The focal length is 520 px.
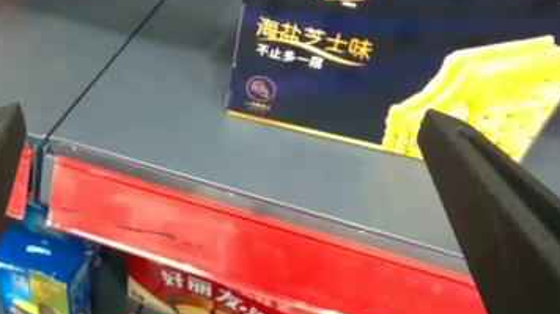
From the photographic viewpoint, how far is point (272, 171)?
282 mm

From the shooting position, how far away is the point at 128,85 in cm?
31.5

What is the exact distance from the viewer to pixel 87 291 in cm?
59.6

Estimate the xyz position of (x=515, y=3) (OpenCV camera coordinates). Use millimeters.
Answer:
(109, -73, 261)

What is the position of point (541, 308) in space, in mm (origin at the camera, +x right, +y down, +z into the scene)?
(40, 23, 88)

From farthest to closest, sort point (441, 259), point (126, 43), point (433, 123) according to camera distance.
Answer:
point (126, 43), point (441, 259), point (433, 123)

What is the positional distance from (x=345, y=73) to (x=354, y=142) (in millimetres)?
45

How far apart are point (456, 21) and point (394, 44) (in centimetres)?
3.1

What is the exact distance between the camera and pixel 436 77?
29.0cm

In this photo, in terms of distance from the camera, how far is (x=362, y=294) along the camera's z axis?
264mm

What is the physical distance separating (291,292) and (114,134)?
0.128 meters

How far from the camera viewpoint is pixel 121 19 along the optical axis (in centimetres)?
37.3

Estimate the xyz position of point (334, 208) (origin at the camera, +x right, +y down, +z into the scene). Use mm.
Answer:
(26, 26, 270)

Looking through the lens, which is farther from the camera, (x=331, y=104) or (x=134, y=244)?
(x=331, y=104)

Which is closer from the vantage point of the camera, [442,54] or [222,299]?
[442,54]

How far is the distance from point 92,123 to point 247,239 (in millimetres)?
111

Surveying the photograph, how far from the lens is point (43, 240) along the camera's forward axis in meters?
0.550

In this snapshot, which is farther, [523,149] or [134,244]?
[523,149]

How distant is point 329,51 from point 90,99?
143 mm

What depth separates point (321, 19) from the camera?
0.275m

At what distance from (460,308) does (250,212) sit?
106 mm

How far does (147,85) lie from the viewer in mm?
319

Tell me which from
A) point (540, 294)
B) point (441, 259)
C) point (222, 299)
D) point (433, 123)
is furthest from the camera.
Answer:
point (222, 299)
